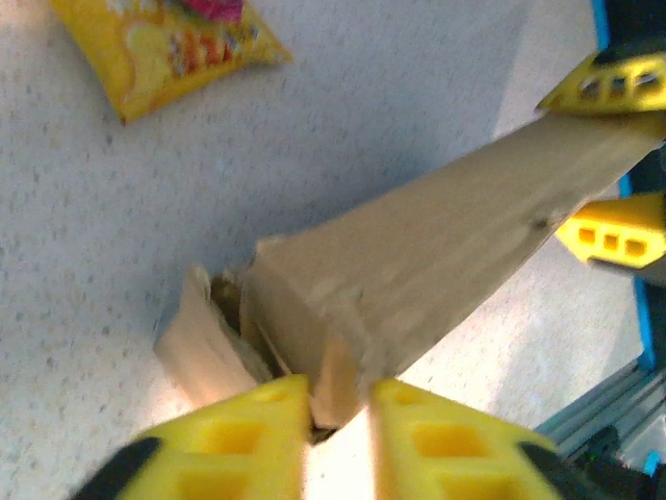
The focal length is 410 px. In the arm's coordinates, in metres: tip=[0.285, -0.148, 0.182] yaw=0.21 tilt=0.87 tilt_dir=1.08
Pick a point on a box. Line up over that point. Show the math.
Box: at (350, 297)
Where the gripper would land: (338, 398)
Gap right in the image: about 0.003 m
Gap up in the image: about 0.024 m
Image right, in the arm's axes = (cos(yaw), sin(yaw)) = (cos(0.21), sin(0.21)) = (0.978, 0.208)
Image up, in the arm's axes = (-sin(yaw), cos(yaw)) = (-0.208, 0.978)
Move = gap right * image right + gap up * image up = 0.003 * (0.978, 0.208) + 0.024 * (-0.208, 0.978) = (-0.002, 0.024) m
Goal = tip + move = (0.285, -0.148) + (-0.002, 0.024) = (0.283, -0.124) m
Length of the move = sqrt((-0.002)^2 + 0.024^2) = 0.024 m
Lined up to begin with (within 0.02 m)? 0.024 >= 0.02, so no
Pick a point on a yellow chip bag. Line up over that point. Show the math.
Yellow chip bag: at (153, 51)
Where the gripper would land: (338, 398)
Gap right in the image: about -0.022 m
Gap up in the image: about 0.156 m
Image right, in the arm's axes = (cos(yaw), sin(yaw)) = (cos(0.21), sin(0.21)) = (0.978, 0.208)
Image up, in the arm's axes = (-sin(yaw), cos(yaw)) = (-0.208, 0.978)
Move = gap right * image right + gap up * image up = -0.022 * (0.978, 0.208) + 0.156 * (-0.208, 0.978) = (-0.054, 0.148) m
Goal = tip + move = (0.285, -0.148) + (-0.054, 0.148) = (0.231, 0.000) m
Length of the move = sqrt((-0.054)^2 + 0.148^2) = 0.158 m
Lined up to begin with (within 0.02 m)? 0.158 >= 0.02, so no
